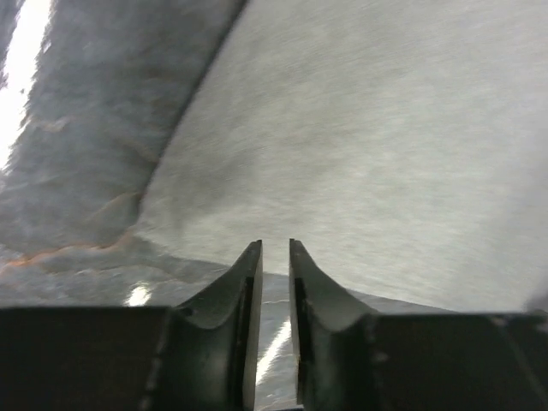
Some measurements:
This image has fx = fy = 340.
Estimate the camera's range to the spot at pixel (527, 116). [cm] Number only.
24.5
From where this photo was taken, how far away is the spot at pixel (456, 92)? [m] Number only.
0.206
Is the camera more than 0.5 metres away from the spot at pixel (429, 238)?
No.
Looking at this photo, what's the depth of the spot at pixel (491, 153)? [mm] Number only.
250
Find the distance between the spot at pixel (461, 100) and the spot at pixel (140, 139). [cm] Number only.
19.2
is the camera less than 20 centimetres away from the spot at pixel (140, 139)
Yes.
